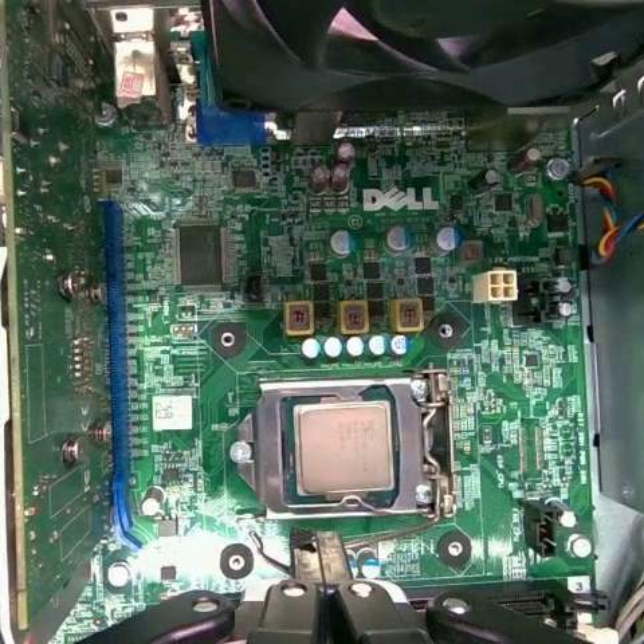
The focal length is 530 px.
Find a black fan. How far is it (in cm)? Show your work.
Location: (287, 54)
Edge pixels: (215, 55), (639, 55)
Apparent span = 639 - 215 = 424 px
Real span: about 9.2 cm
Depth = focal length * real span / apparent span = 530 * 9.2 / 424 = 11.5 cm
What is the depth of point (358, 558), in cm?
17.6
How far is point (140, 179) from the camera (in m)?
0.182
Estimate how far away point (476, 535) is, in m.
0.183
